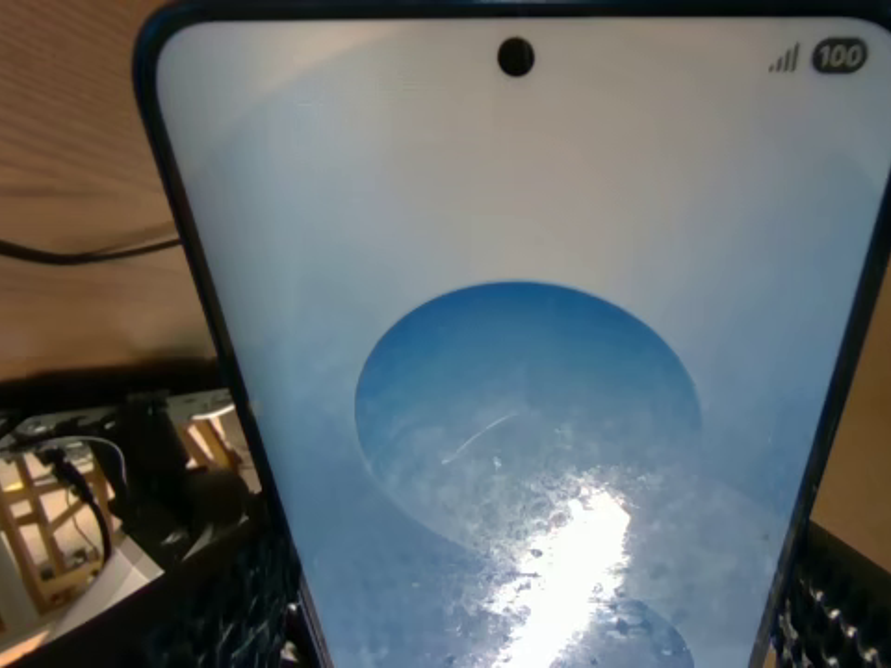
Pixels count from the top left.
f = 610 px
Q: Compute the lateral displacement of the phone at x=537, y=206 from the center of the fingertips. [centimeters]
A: 0.1cm right
